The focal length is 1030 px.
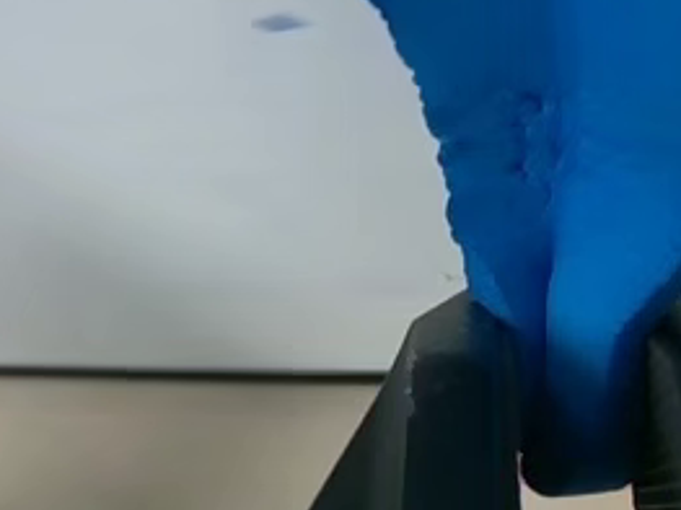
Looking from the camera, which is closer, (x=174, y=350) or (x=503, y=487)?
(x=503, y=487)

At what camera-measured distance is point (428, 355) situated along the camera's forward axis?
3.18 inches

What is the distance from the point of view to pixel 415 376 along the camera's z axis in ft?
0.257

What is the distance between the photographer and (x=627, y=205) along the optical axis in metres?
0.079

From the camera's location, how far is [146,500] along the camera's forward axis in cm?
18.5

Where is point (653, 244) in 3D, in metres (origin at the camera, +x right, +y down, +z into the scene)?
(0.025, -0.001, 0.079)

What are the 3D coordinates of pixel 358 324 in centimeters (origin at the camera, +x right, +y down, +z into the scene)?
(0.3, 1.1, 15.6)

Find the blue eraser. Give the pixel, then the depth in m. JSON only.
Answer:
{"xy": [568, 55], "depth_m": 0.076}

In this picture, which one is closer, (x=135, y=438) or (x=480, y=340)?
(x=480, y=340)

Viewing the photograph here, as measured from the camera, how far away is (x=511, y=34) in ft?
0.252

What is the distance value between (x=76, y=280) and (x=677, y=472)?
10.8 centimetres

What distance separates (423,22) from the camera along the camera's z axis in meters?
0.078

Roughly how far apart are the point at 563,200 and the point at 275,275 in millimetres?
72

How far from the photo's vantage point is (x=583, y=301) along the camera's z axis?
82mm

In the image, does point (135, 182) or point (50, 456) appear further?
point (50, 456)

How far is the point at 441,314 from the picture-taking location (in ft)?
0.287

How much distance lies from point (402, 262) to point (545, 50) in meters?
0.063
